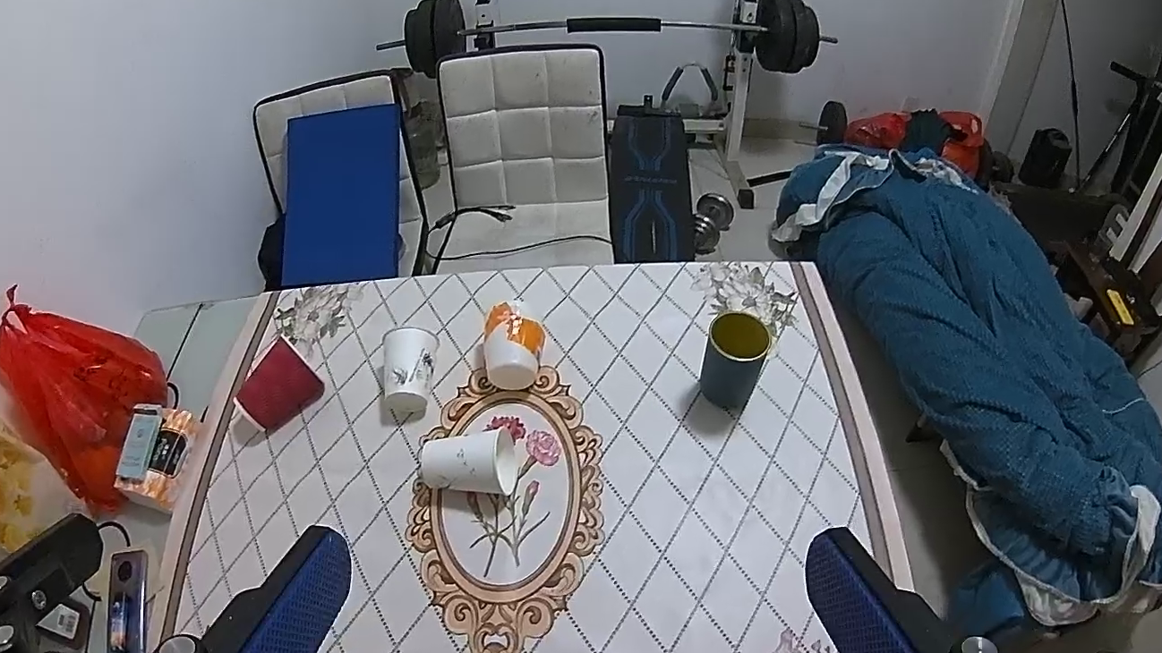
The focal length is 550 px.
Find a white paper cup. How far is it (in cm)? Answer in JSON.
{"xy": [467, 464], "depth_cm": 53.7}
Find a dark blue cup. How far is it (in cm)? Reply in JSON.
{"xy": [734, 359], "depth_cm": 55.2}
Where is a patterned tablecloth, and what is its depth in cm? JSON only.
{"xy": [671, 572], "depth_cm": 51.9}
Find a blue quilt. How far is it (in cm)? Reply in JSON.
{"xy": [985, 339], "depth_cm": 107.6}
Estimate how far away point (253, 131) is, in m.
1.116
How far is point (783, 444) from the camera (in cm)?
60.0
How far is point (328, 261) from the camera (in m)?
1.150
